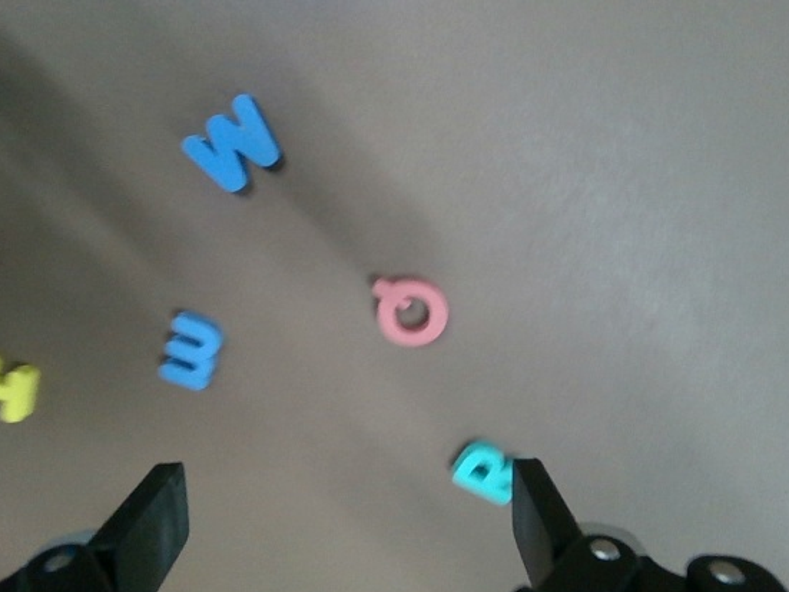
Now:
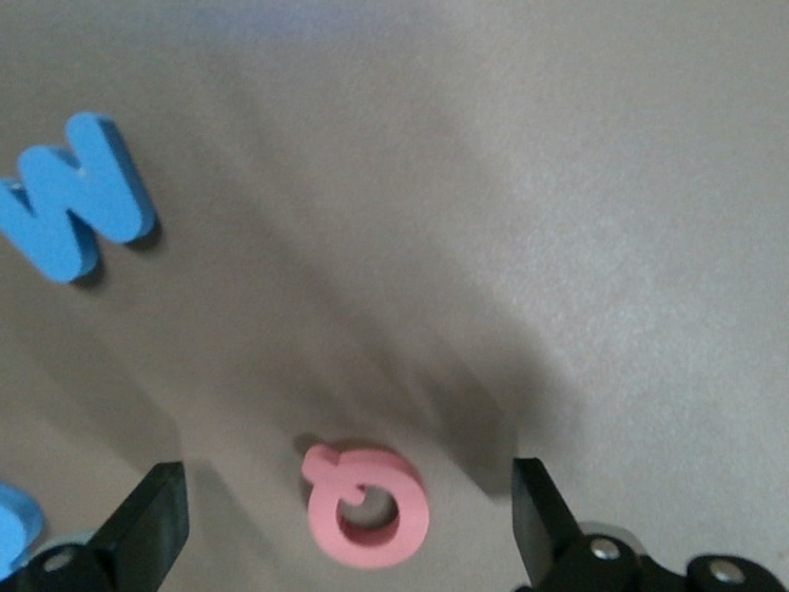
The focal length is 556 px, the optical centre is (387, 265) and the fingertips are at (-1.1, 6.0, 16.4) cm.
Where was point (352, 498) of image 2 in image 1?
[403, 304]
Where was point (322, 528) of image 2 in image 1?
[385, 323]
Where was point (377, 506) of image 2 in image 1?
[417, 311]
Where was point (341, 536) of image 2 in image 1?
[398, 326]
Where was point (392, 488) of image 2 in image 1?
[426, 299]
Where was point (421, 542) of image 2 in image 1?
[444, 326]
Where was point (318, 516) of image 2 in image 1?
[383, 317]
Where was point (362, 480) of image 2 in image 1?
[409, 294]
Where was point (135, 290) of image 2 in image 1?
[271, 194]
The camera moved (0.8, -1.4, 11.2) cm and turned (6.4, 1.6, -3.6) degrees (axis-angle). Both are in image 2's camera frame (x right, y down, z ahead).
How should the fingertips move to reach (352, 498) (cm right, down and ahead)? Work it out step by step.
In image 1: (403, 304)
Lens distortion: small
Without the rotation = (403, 304) rotated by (-6.4, -1.6, 3.6) degrees = (383, 368)
Shift in y = 368 − 498 = -130 px
Pixels from centre = 368 − 265 = 103 px
Depth = (focal length × move down − pixels from centre × move ahead) ÷ shift = (556 × (-1.4) − 103 × 11.2) ÷ (-130) = (-778.4 − 1153.6) ÷ (-130) = -1932 ÷ (-130) = 14.9 cm
Right of the camera = (x − centre x) × depth ÷ focal length = (352 − 387) × 14.9 ÷ 556 = -0.9 cm
Down from the camera = (y − centre y) × depth ÷ focal length = (498 − 265) × 14.9 ÷ 556 = 6.2 cm
Offset = (right, down, depth) − fingertips = (-0.9, 6.2, 14.9) − (-1.1, 6.0, 16.4) = (0.2, 0.2, -1.5) cm
If I closed now, would that point be between the fingertips? yes
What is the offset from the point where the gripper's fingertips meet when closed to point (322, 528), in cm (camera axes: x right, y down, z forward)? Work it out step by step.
In image 1: (385, 323)
Lens distortion: small
Without the rotation = (385, 323) rotated by (-6.4, -1.6, 3.6) degrees = (364, 386)
Shift in y = 386 − 528 = -142 px
Pixels from centre = 386 − 265 = 121 px
Depth = (focal length × move down − pixels from centre × move ahead) ÷ shift = (556 × (-1.4) − 121 × 11.2) ÷ (-142) = (-778.4 − 1355.2) ÷ (-142) = -2133.6 ÷ (-142) = 15.0 cm
Right of the camera = (x − centre x) × depth ÷ focal length = (322 − 387) × 15.0 ÷ 556 = -1.8 cm
Down from the camera = (y − centre y) × depth ÷ focal length = (528 − 265) × 15.0 ÷ 556 = 7.1 cm
Offset = (right, down, depth) − fingertips = (-1.8, 7.1, 15.0) − (-1.1, 6.0, 16.4) = (-0.7, 1.1, -1.4) cm
If I closed now, would that point be between the fingertips? maybe
